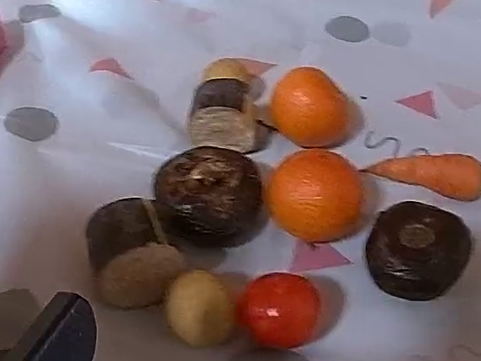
Query: Starting at the small yellowish fruit near (x=201, y=307) in the picture, which direction, right or left, leads horizontally to the carrot?
Result: Right
Query: If a box is put right beside the red tomato near (x=281, y=310) on its left-hand side in the picture, is it horizontally closer to the carrot than the red tomato near (x=281, y=310) is?
Result: No
Query: In the camera's image, would moving the red tomato near (x=281, y=310) straight to the right head it toward the small yellowish fruit near (x=201, y=307)?
Result: No
